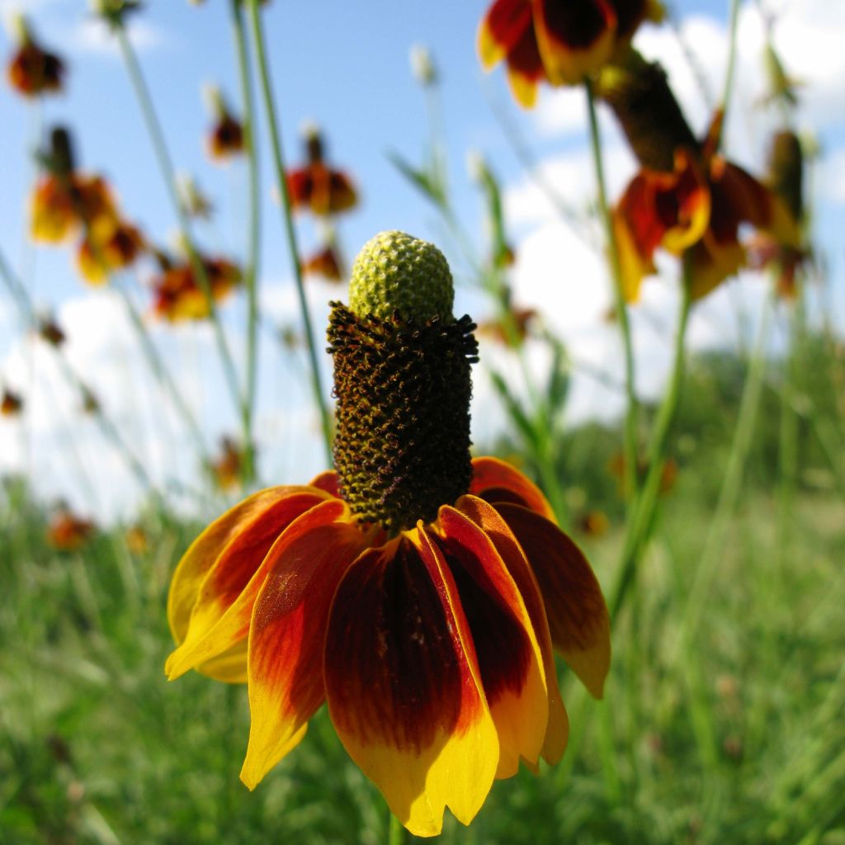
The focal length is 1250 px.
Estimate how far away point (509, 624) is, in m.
0.102
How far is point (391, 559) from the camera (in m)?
0.108
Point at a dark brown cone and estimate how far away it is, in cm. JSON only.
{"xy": [400, 414], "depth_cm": 10.8}
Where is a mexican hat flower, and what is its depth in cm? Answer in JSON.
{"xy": [398, 573], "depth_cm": 10.7}
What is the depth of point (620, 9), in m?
0.158
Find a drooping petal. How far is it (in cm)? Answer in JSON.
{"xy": [410, 684], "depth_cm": 10.2}
